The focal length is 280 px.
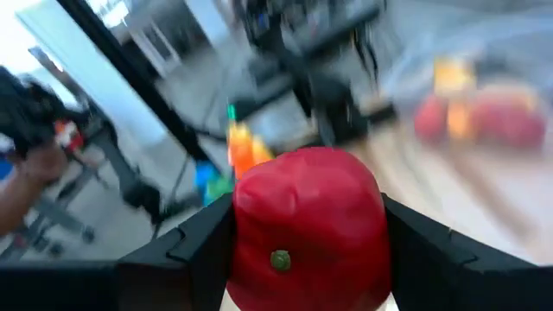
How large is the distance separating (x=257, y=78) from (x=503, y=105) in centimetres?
97.3

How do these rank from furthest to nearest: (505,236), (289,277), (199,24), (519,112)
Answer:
(199,24) → (519,112) → (505,236) → (289,277)

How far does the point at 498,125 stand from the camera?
0.449m

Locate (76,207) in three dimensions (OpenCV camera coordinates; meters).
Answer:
(-2.809, 0.714, 3.897)

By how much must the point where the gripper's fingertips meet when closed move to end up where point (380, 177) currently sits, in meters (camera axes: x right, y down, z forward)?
(0.204, 0.025, 0.473)

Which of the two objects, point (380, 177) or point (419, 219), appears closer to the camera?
point (419, 219)

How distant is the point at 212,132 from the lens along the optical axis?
2.320ft

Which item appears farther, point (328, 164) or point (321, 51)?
point (321, 51)

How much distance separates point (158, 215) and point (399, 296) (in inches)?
34.38

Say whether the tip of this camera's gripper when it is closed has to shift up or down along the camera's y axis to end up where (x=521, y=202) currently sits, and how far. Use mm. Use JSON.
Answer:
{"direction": "down", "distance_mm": 49}

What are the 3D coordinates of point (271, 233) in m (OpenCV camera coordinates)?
(-0.002, 0.022, 0.079)

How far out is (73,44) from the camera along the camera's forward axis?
361.6 centimetres

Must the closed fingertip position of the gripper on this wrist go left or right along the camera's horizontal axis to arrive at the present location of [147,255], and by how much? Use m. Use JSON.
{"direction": "left", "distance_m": 0.038}

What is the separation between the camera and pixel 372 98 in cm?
81.2

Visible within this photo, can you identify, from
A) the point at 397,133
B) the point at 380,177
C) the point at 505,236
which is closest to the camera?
the point at 505,236

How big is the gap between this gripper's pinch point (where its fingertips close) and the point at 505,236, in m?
0.423

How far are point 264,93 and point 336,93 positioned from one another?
1.726ft

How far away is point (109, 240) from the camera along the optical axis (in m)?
2.748

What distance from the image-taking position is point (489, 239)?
393mm

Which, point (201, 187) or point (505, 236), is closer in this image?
point (505, 236)

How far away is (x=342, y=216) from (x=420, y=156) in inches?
22.23

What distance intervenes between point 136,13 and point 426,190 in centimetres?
642.7

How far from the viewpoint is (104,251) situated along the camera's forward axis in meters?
2.624

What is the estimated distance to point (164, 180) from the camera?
323.6 centimetres

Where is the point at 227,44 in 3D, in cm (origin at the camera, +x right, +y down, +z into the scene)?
(-105.8, -239.4, 598.1)

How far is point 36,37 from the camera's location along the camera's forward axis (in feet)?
11.029

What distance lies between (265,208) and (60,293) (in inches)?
1.98
